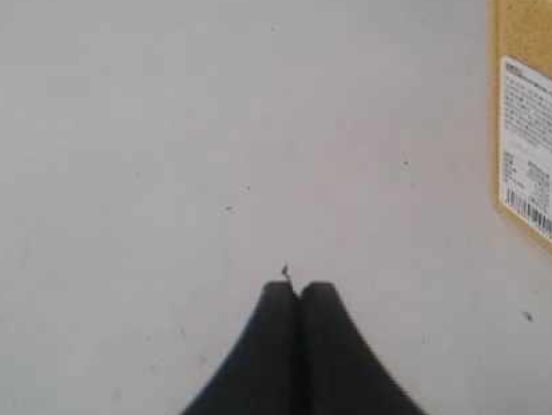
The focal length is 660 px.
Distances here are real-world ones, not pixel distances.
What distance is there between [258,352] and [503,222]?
22.2 cm

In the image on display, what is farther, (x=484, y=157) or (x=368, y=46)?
(x=368, y=46)

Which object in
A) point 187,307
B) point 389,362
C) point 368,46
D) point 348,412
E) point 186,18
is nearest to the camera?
point 348,412

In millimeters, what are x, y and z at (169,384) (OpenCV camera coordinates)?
(-43, 70, 272)

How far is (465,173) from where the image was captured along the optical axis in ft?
1.025

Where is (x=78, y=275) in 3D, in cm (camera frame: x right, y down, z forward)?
(-9.5, 3.2, 32.4)

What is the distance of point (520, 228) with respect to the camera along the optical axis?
0.911 feet

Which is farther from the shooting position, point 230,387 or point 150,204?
point 150,204

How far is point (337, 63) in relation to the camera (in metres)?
0.395

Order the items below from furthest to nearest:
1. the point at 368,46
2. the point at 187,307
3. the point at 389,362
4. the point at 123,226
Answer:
the point at 368,46
the point at 123,226
the point at 187,307
the point at 389,362

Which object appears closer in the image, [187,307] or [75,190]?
[187,307]

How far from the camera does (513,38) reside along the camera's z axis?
8.31 inches

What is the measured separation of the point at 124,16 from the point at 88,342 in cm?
28.8

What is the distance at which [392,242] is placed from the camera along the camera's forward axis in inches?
11.59

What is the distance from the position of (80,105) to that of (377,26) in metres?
0.198

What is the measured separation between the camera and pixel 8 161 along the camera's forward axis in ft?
1.318

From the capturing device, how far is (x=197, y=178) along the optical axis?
1.155 ft

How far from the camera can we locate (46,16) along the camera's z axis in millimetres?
527

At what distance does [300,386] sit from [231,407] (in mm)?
17

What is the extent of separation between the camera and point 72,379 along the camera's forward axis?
28.5 cm

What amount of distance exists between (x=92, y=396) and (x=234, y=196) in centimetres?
11.4

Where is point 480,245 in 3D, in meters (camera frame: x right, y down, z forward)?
(0.088, 0.016, 0.283)

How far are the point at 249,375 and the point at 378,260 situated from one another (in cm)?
20.9
